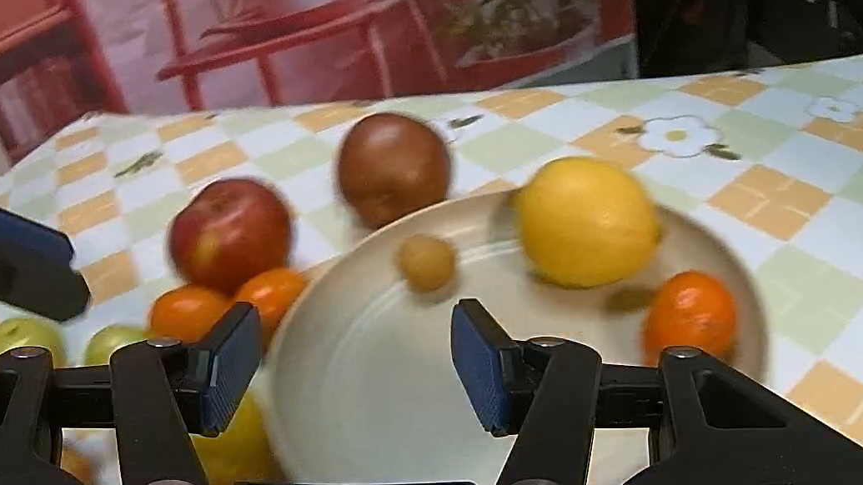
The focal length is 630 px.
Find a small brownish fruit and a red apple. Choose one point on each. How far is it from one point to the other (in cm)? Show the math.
Small brownish fruit: pixel (393, 166), depth ~ 32.2 cm
Red apple: pixel (232, 233), depth ~ 29.5 cm
Difference across the image ~ 8.5 cm
Depth difference = 32.2 - 29.5 = 2.7 cm
Total distance = sqrt(difference across the image**2 + depth difference**2) = sqrt(8.5**2 + 2.7**2) = 8.9 cm
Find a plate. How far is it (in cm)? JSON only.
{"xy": [362, 399], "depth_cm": 24.1}
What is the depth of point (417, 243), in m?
0.283
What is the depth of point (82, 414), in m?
0.088
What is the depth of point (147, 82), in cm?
91.3
